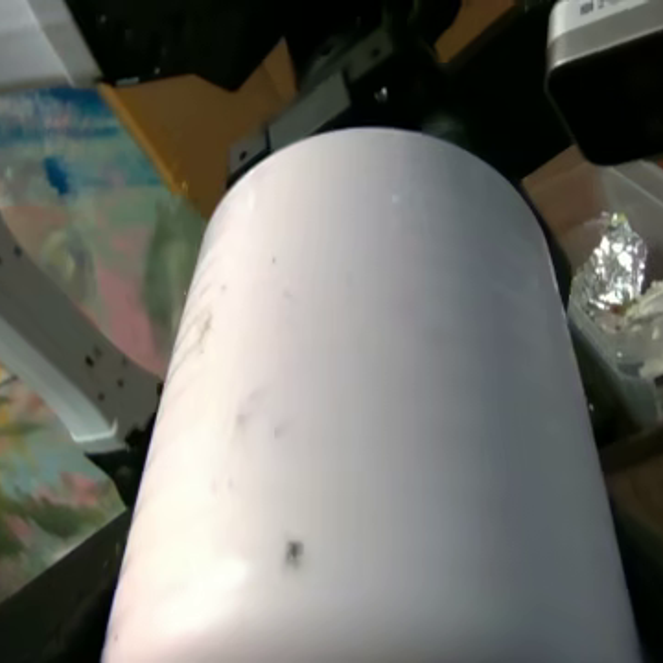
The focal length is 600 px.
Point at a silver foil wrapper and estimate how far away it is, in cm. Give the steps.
Pixel: (610, 277)
Endpoints: (584, 263), (644, 270)
Apparent size = √((644 - 584)² + (270 - 263)²) = 60 px
Real size ≈ 5.4 cm
Depth = focal length · real size / apparent size = 600 · 5.4 / 60 = 54.0 cm
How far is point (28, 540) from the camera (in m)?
1.413
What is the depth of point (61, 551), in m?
1.446
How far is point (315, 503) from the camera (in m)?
0.061
